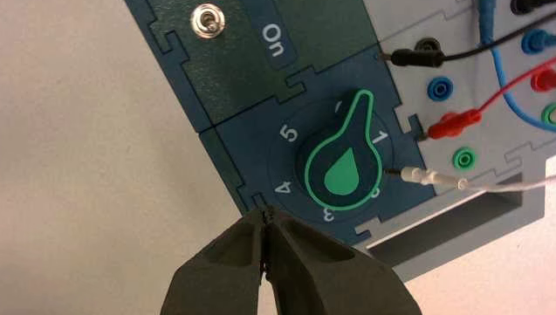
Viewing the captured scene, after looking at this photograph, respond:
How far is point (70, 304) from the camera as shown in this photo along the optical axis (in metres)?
0.307

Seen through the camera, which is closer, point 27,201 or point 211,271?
point 211,271

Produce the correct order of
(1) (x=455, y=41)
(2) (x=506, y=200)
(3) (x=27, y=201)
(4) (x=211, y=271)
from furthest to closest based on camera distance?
1. (3) (x=27, y=201)
2. (2) (x=506, y=200)
3. (1) (x=455, y=41)
4. (4) (x=211, y=271)

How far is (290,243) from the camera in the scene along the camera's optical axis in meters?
0.102

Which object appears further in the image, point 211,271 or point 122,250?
point 122,250

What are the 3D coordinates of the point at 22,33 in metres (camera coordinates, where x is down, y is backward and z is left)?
(-0.089, -0.247, 0.183)

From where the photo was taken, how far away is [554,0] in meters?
0.192

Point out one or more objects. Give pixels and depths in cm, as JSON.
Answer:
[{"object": "teal-green knob", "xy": [342, 168], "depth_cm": 19.7}]

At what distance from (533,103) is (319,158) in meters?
0.133

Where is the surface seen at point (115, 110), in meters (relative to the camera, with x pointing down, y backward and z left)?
(-0.036, -0.272, 0.124)

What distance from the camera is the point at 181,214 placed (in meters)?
0.301

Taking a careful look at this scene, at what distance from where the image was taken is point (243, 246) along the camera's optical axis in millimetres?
100

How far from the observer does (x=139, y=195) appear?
0.292 meters

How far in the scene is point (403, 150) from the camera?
22.3 cm

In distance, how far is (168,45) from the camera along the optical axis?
186mm

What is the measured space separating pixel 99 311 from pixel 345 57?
29.3 centimetres

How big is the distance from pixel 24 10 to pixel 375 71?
0.242 metres

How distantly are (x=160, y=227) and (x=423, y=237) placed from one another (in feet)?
0.651
